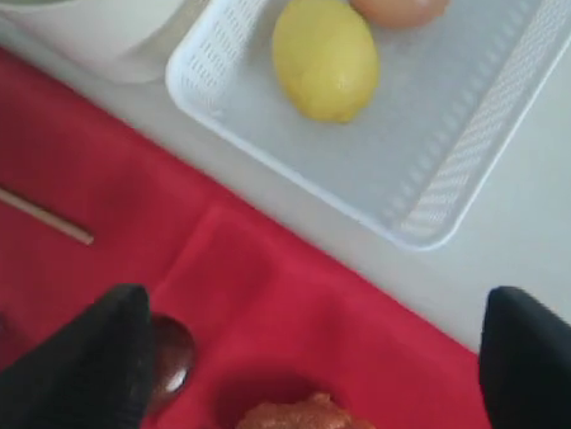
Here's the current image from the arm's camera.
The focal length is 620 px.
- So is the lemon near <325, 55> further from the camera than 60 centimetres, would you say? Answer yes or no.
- no
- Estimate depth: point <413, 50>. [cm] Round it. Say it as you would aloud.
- thirty-six centimetres
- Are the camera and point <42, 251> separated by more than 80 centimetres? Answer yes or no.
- no
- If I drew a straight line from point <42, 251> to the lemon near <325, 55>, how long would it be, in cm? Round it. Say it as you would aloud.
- nineteen centimetres
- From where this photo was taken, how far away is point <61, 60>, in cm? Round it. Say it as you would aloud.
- thirty-seven centimetres
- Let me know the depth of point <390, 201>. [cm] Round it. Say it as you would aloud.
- thirty-five centimetres
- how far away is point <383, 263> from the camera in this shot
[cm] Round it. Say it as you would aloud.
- thirty-six centimetres
